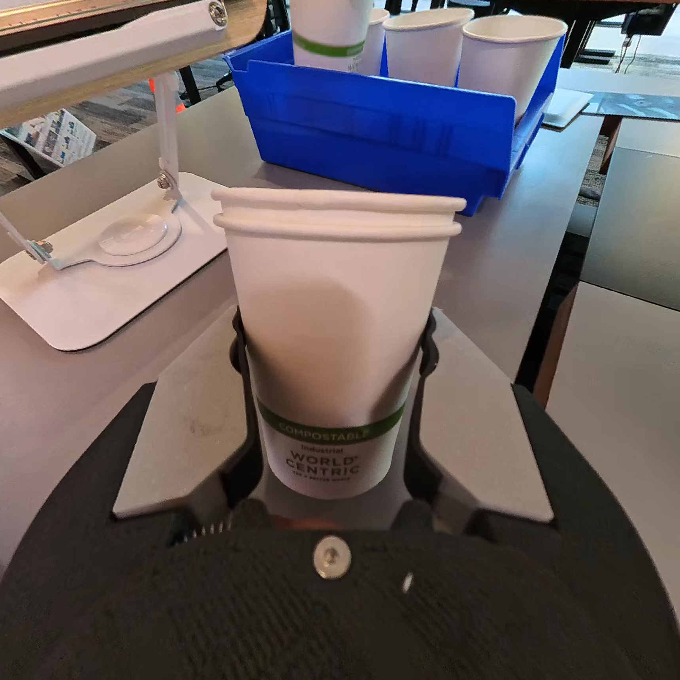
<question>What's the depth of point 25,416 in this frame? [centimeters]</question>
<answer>20.7 centimeters</answer>
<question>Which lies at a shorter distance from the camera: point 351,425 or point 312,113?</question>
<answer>Point 351,425</answer>
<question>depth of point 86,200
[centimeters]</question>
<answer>35.7 centimeters</answer>
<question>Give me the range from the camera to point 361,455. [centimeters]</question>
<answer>12.9 centimeters</answer>
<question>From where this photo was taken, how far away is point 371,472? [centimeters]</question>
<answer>13.9 centimeters</answer>
